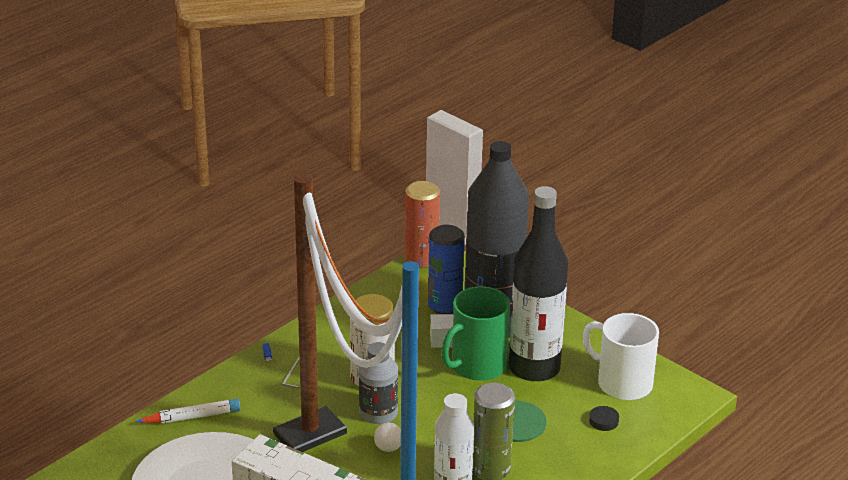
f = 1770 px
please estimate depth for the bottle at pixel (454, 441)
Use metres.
2.3 meters.

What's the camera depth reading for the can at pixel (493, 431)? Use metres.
2.3 meters.

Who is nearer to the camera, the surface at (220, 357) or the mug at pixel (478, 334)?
The mug at pixel (478, 334).

